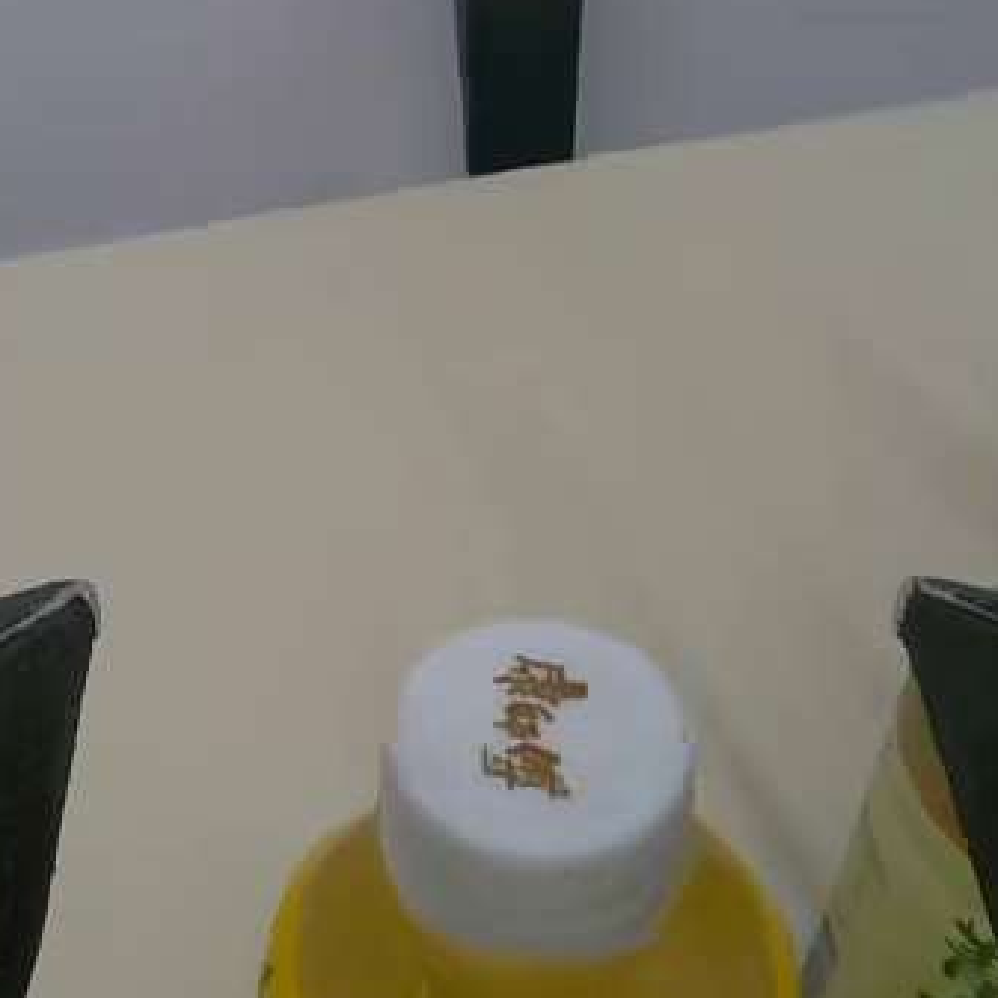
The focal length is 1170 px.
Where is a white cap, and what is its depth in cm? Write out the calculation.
Pixel: (539, 785)
Endpoints: (537, 622), (537, 954)
Size in the image = 954 - 622 = 332 px
Actual size: about 3.2 cm
Distance = focal length * actual size / size in the image = 1170 * 3.2 / 332 = 11.3 cm
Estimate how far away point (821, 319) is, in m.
0.444
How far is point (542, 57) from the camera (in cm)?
66.0
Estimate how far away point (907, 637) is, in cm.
10.4
